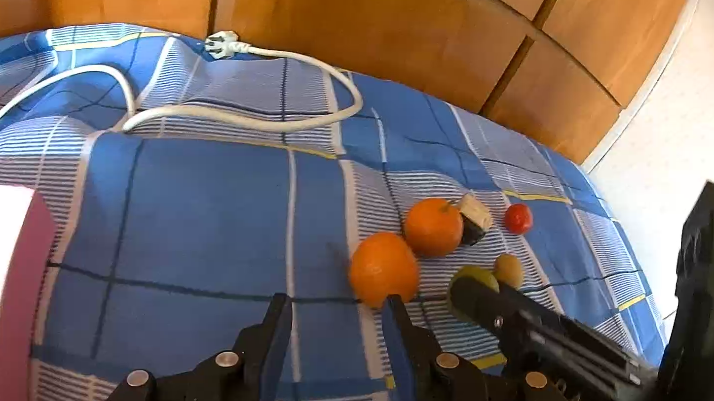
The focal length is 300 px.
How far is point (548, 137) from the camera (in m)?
0.452
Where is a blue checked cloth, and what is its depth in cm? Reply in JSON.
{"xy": [183, 222], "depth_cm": 14.4}
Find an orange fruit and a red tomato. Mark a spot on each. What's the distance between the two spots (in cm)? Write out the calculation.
Orange fruit: at (383, 266), depth: about 14.3 cm
Red tomato: at (517, 219), depth: about 22.7 cm
Difference across the image: about 13.6 cm
Depth difference = 22.7 - 14.3 = 8.4 cm
Straight-line distance = sqrt(difference across the image^2 + depth difference^2) = sqrt(13.6^2 + 8.4^2) = 16.0 cm
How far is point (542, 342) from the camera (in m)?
0.078
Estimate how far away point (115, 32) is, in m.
0.213
